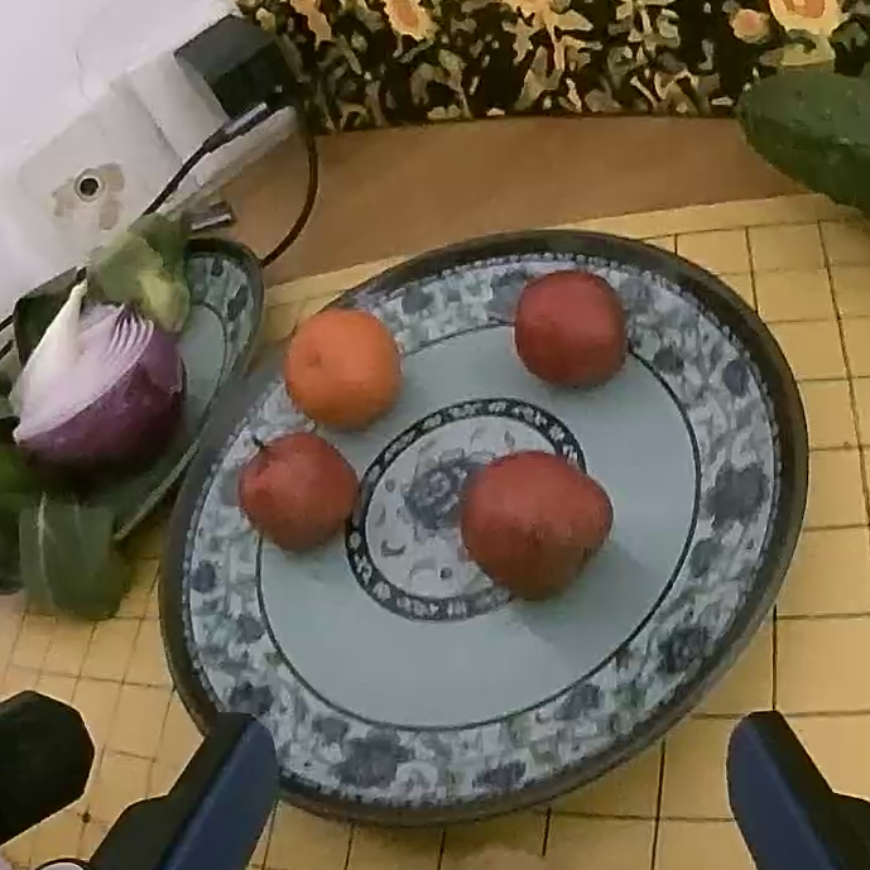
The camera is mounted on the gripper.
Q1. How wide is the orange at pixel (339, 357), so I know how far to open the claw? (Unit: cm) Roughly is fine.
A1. Roughly 3 cm.

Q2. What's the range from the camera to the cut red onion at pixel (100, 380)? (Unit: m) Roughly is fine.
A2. About 0.22 m from the camera.

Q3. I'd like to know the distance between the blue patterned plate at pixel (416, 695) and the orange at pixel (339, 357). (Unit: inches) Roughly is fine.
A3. Straight line: 4 in.

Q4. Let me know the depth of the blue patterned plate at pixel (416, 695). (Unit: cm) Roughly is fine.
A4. It's 18 cm away.

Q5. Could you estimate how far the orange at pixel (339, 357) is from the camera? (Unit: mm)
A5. It's about 210 mm away.

